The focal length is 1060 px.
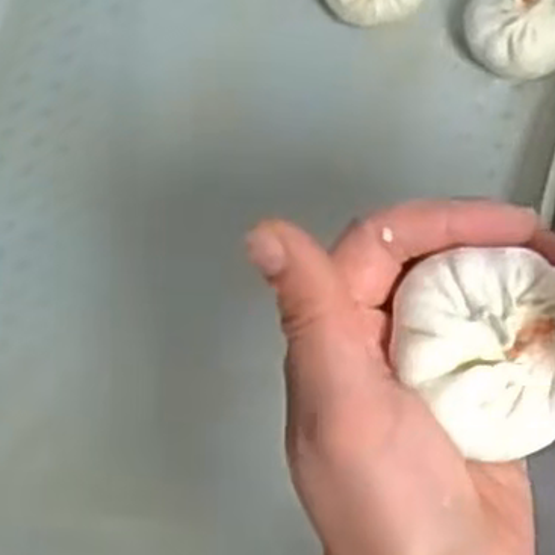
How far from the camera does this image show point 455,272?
1.006 ft

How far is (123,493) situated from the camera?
0.597 metres

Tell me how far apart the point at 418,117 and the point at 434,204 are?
0.995 ft

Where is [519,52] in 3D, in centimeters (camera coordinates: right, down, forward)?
(12.9, -11.9, 56.9)

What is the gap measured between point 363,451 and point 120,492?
0.347 m

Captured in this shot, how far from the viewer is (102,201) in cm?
59.7

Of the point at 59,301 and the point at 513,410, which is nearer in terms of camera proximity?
the point at 513,410

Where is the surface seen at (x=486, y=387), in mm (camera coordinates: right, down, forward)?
(59, 31, 296)

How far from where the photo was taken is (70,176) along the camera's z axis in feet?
1.979

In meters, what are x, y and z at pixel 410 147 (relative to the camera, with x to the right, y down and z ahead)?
(0.076, -0.074, 0.608)

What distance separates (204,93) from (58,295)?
145 millimetres

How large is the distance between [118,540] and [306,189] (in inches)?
8.88

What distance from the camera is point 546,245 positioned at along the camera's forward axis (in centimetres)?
31.3

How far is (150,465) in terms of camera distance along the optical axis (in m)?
0.593

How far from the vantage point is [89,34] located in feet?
2.114

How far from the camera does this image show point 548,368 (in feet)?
0.972

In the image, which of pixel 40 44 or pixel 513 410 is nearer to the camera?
pixel 513 410

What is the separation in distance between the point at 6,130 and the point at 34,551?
24.6cm

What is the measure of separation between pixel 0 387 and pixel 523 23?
35.8 cm

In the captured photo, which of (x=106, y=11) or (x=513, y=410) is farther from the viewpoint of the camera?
(x=106, y=11)

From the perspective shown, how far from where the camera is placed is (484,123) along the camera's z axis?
0.600m
